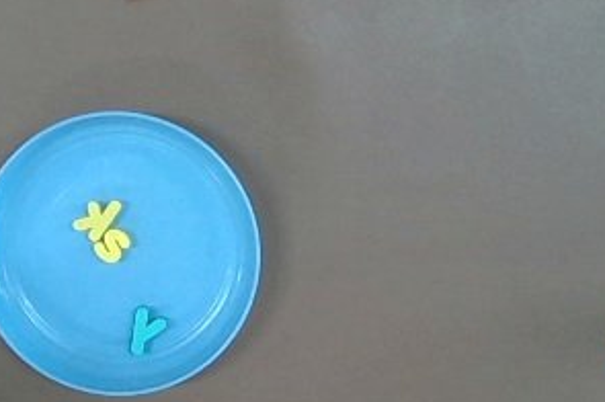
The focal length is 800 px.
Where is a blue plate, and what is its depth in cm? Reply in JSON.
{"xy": [109, 316], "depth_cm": 56.7}
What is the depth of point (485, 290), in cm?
56.7
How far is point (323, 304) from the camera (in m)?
0.571
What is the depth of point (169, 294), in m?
0.565
